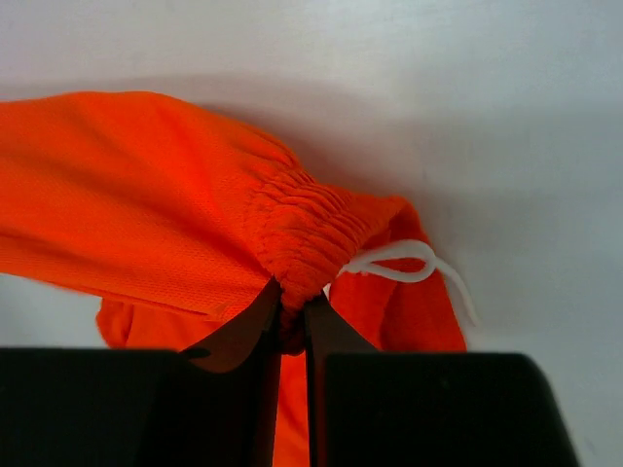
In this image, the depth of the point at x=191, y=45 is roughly 24.0 cm.
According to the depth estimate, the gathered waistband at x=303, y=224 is 14.8 cm from the camera.
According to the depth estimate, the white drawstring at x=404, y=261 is 22.8 cm from the camera.
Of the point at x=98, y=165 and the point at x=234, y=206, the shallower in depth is the point at x=234, y=206.
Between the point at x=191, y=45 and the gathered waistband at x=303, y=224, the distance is 16.6 cm.
